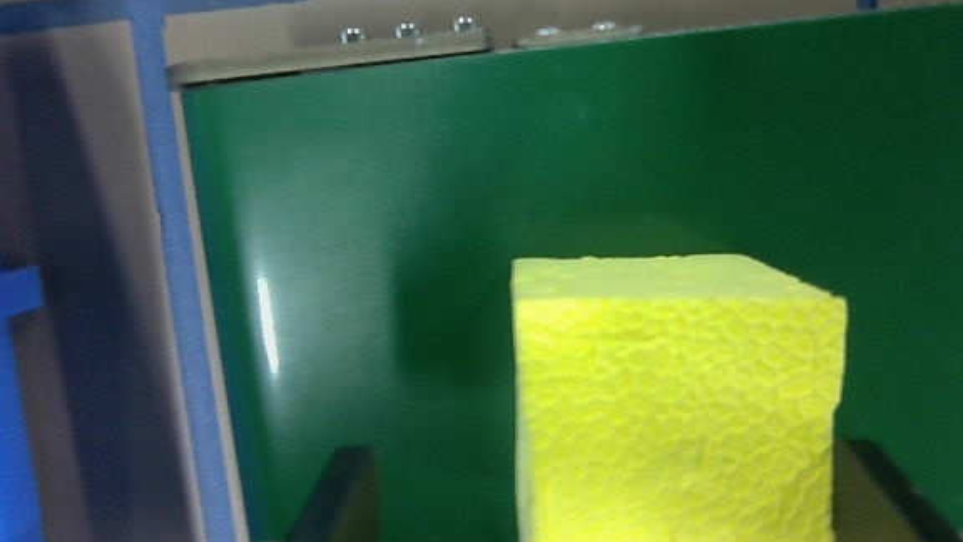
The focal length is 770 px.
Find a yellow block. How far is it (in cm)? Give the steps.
Position in the image: (676, 419)
Edge pixels: (515, 420), (835, 420)
Size in the image = 835 − 515 = 320 px
Physical size ≈ 5.9 cm
Depth = focal length × physical size ÷ size in the image = 770 × 5.9 ÷ 320 = 14.2 cm
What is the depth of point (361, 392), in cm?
19.5
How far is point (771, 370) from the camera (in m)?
0.142
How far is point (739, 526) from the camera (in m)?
0.142
